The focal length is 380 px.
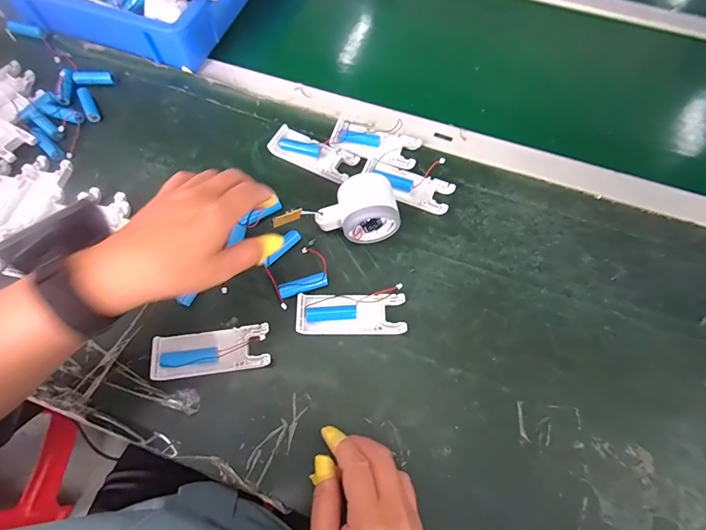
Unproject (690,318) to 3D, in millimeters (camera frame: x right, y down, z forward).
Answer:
(344, 54, 383)

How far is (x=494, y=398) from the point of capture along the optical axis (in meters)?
0.349

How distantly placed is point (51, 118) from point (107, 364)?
317mm

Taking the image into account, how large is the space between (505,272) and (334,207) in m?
0.194

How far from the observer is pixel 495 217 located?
428mm

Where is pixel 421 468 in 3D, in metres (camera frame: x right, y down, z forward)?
(0.059, 0.174, 0.322)

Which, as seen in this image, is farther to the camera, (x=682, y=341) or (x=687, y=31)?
(x=687, y=31)

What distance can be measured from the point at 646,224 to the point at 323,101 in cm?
41.0

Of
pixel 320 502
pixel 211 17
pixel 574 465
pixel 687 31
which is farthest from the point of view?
pixel 687 31

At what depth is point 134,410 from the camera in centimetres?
33.9

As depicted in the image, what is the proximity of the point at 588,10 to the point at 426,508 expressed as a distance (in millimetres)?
726

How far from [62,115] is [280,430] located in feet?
1.466

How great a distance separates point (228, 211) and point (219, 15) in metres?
0.362

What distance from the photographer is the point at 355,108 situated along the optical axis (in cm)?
48.5

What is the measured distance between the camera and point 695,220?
1.396 feet

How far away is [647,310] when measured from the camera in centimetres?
38.5

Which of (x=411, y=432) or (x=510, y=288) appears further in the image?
(x=510, y=288)

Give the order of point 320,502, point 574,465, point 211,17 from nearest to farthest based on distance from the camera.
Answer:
1. point 320,502
2. point 574,465
3. point 211,17

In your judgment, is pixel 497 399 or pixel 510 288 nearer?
pixel 497 399

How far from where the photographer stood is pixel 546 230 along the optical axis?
42.3 cm

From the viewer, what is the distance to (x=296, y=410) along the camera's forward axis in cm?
34.0

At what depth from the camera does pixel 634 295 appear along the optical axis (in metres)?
0.392

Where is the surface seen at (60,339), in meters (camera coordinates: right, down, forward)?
(-0.190, 0.049, 0.245)
